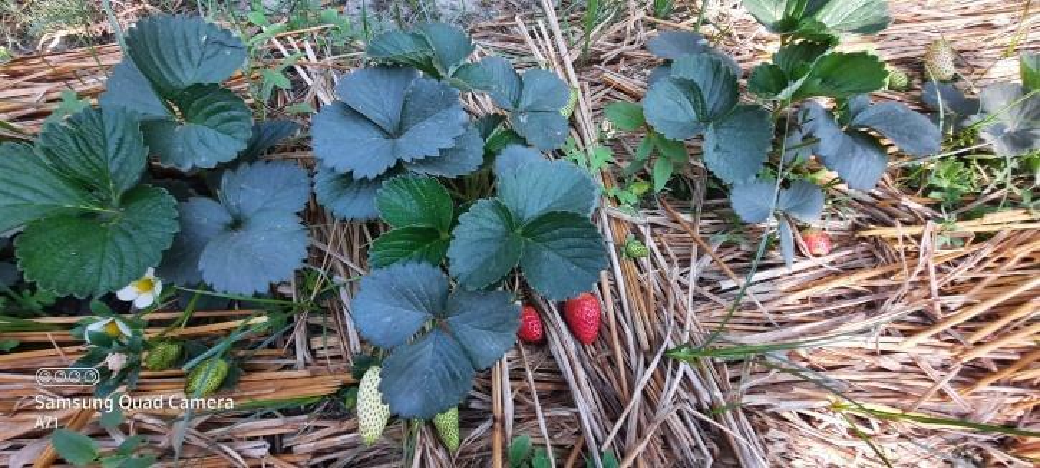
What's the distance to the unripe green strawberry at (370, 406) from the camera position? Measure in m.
around 0.378 m
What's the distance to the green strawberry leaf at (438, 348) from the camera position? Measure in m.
around 0.377 m
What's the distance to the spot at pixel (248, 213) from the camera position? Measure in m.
around 0.410 m
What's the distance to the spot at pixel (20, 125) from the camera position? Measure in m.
around 0.458 m
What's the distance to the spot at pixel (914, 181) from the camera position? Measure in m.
around 0.500 m
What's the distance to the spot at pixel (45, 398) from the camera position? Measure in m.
around 0.392 m
